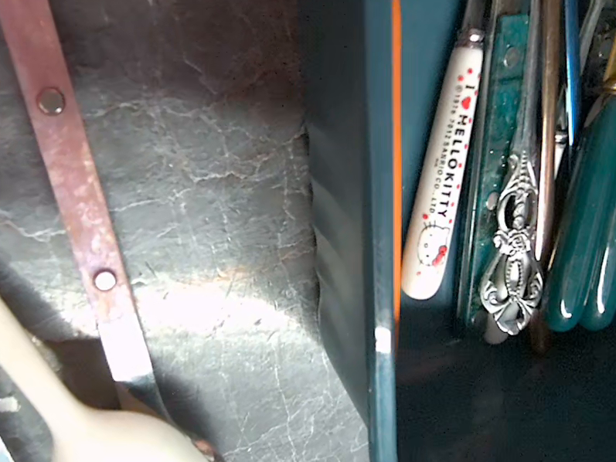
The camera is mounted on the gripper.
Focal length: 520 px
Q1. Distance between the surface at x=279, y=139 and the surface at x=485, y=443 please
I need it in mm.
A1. about 119 mm

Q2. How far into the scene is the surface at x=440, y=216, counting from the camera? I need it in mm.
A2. about 180 mm

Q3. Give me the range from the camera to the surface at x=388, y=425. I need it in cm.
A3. about 12.3 cm

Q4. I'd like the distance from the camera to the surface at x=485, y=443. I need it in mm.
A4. about 182 mm

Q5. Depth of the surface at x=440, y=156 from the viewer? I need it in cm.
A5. about 17.4 cm

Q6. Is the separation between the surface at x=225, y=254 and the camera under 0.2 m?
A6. yes

